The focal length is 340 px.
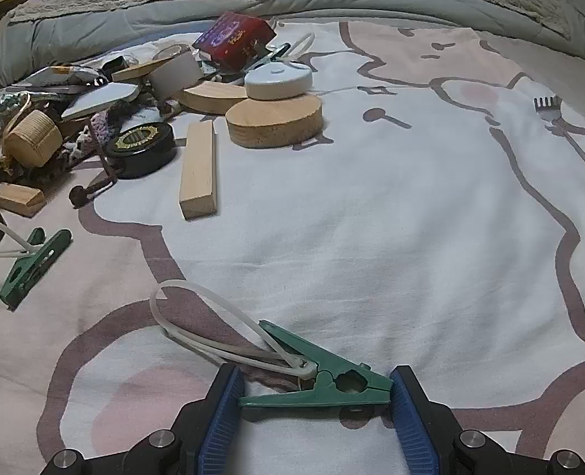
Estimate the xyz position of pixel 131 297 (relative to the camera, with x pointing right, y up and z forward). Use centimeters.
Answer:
(-6.9, -2.3, 13.3)

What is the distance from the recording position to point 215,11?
0.62 m

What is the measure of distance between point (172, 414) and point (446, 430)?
0.283 ft

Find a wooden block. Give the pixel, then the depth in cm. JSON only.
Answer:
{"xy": [201, 172], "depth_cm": 17.8}

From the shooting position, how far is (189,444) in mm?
70

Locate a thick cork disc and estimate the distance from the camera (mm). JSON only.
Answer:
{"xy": [273, 119], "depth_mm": 210}

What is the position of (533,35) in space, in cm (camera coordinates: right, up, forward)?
(58.6, 54.9, 59.6)

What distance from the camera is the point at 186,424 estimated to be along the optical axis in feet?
0.26

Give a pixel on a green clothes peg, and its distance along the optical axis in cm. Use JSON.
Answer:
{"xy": [326, 385], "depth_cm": 10.0}

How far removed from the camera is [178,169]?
0.670 ft

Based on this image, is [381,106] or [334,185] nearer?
[334,185]

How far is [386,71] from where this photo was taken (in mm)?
318

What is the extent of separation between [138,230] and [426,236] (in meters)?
0.14

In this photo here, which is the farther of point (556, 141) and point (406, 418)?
point (556, 141)

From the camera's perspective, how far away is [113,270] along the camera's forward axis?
14.3cm

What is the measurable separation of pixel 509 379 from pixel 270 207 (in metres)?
0.13

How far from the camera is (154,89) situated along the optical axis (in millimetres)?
256

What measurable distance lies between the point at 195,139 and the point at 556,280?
219 millimetres

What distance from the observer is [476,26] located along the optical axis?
2.035ft

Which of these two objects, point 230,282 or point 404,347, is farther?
point 230,282
